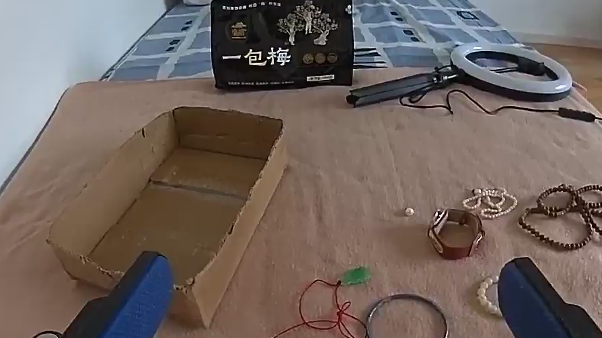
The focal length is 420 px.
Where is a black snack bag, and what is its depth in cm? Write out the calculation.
Position in the image: (267, 41)
Endpoints: (211, 43), (353, 41)
Span in the image = sqrt((353 - 211)^2 + (43 - 41)^2) = 142 px
Physical span: about 24.8 cm
Depth = focal length * physical span / span in the image = 420 * 24.8 / 142 = 73.4 cm
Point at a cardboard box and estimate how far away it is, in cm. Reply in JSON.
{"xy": [188, 189], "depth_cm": 48.9}
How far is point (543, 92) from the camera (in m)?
0.693
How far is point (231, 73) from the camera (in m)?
0.701
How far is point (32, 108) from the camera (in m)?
0.578
